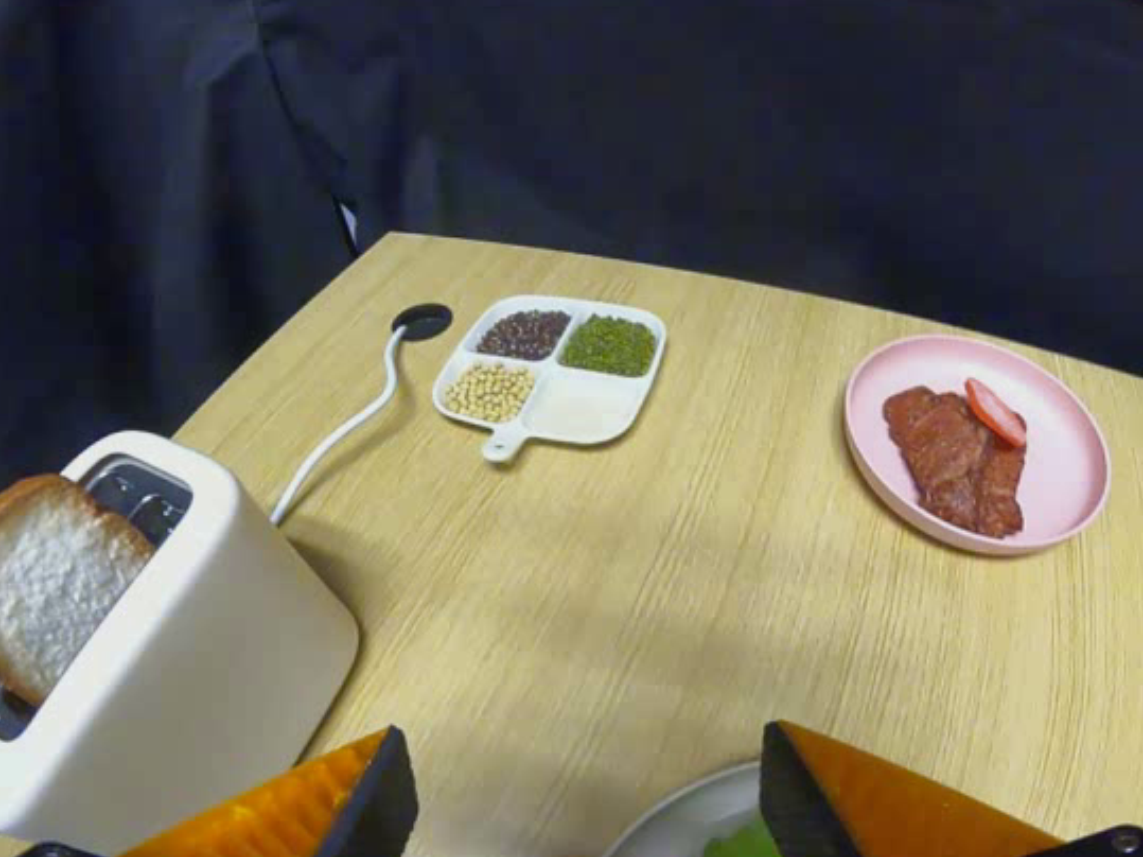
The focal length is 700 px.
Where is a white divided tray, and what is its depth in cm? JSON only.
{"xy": [582, 406], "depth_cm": 48.0}
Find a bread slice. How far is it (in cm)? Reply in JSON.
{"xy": [45, 561], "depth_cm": 20.3}
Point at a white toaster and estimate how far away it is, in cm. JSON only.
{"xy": [196, 692], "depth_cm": 23.9}
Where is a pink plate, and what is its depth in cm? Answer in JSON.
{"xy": [932, 359], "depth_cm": 48.6}
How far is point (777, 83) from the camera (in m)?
0.51
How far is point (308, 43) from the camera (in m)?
0.69
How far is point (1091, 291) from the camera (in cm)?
49.2
